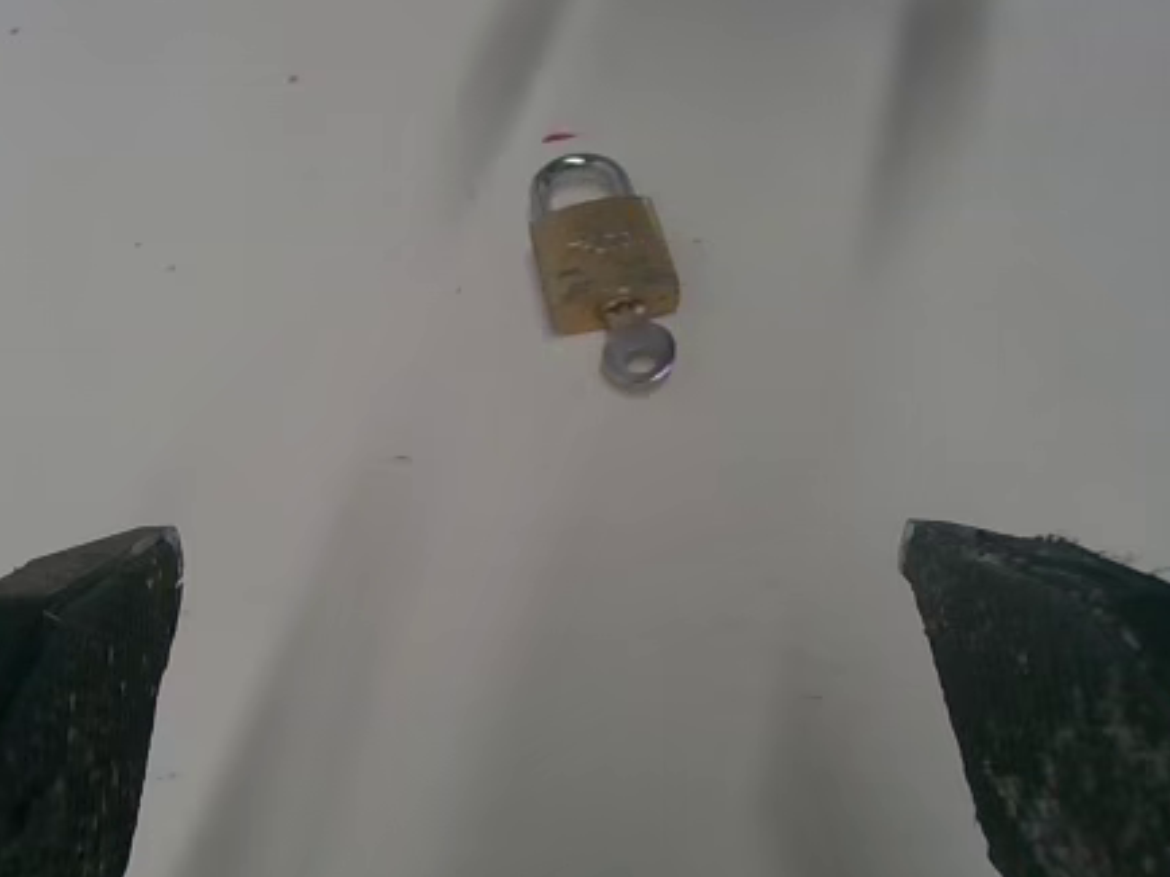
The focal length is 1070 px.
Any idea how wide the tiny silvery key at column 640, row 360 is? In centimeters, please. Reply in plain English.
I'd say 1.3 cm.
